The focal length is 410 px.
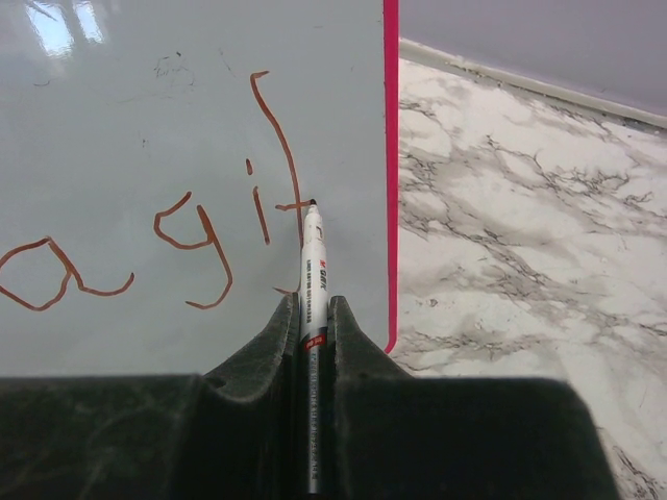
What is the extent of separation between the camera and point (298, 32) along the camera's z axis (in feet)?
0.463

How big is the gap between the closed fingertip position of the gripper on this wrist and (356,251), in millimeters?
75

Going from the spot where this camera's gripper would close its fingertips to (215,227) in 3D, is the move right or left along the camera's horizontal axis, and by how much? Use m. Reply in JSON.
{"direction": "left", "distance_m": 0.049}

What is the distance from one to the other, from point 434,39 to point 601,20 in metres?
0.179

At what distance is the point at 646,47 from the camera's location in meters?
0.421

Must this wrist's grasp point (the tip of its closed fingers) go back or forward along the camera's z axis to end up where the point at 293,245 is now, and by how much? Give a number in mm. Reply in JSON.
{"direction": "forward", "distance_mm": 55}

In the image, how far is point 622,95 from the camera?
46.9 centimetres

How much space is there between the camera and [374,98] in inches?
6.48

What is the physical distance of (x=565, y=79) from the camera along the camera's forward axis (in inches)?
18.93

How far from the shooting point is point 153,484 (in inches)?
1.30

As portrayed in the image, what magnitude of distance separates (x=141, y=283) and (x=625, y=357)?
364mm

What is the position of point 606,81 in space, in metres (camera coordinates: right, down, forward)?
(0.310, -0.198, 0.465)

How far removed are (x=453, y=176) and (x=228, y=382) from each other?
1.245 ft

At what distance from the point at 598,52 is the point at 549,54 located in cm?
4.9

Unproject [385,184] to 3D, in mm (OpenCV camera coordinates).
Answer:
(23, -33, 195)

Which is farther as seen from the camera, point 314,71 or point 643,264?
point 643,264

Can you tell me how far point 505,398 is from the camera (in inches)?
1.30

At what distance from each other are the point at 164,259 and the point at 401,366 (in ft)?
0.688

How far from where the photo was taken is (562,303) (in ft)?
1.155

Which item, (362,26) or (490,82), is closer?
(362,26)

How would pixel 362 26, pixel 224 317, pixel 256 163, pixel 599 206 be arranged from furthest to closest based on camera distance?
pixel 599 206 > pixel 224 317 > pixel 256 163 > pixel 362 26

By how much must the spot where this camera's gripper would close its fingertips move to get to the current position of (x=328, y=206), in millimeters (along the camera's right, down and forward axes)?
(2, -41, 45)

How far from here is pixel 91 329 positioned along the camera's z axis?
20.3 cm

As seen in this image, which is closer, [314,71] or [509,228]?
[314,71]

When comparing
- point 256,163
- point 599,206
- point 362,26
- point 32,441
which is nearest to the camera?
point 32,441

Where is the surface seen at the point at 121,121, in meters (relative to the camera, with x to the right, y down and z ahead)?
(-0.076, -0.047, 0.143)

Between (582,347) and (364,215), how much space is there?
0.818ft
